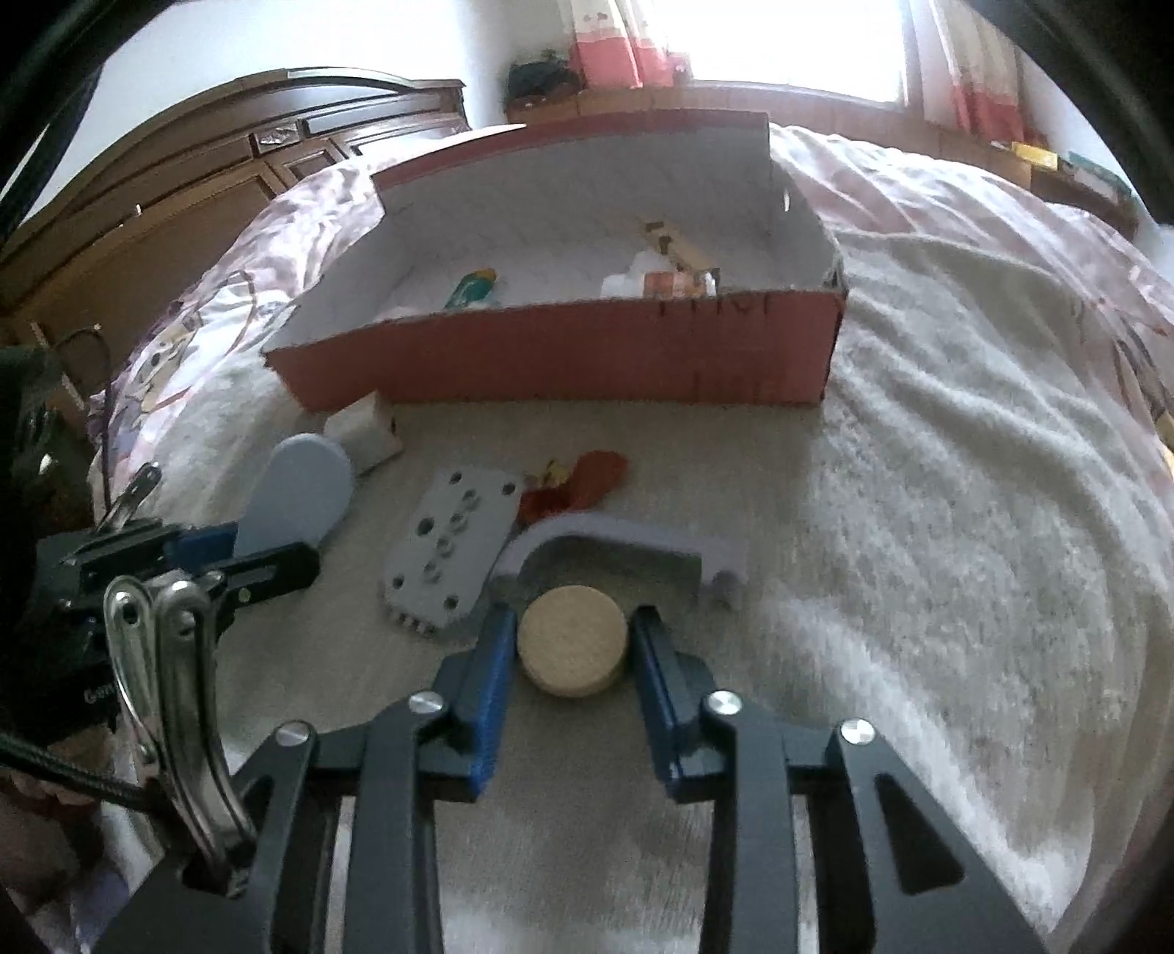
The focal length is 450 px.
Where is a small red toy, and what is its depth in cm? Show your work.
Position in the image: (580, 478)
Edge pixels: (519, 525), (625, 457)
Apparent size = √((625 - 519)² + (525 - 457)²) = 126 px
True size ≈ 4.3 cm
Depth = focal length · true size / apparent size = 450 · 4.3 / 126 = 15.4 cm
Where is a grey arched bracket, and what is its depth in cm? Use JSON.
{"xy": [624, 544], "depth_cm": 12.6}
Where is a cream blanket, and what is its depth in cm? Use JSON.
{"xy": [954, 551], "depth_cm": 11.1}
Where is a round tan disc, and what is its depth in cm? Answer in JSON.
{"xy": [573, 646], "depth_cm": 11.2}
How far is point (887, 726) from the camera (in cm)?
9.0
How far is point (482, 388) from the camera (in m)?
0.19
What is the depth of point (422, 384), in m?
0.19
